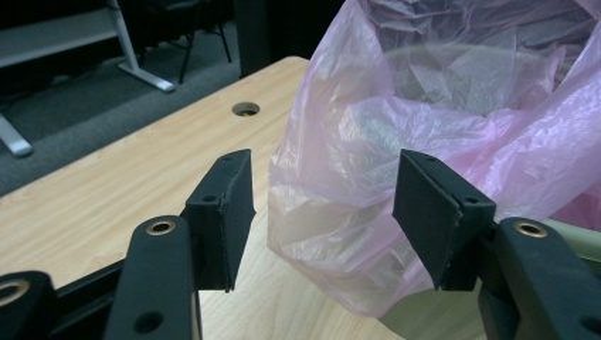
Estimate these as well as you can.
1. how far away is point [41, 44] from the camera in this shot
Report lengths in m.
Roughly 1.59 m.
2. Give me the range from the camera to point [265, 99]. Report lengths in m.
Roughly 0.58 m.
3. How far does point [190, 216] lie from the point of view of this shot, in m?
Roughly 0.07 m.
4. At what distance from the camera does point [119, 29] appear, in m?
Roughly 1.82 m.
5. What's the 3D distance point [119, 29] to point [325, 26], in m?
Roughly 1.29 m.
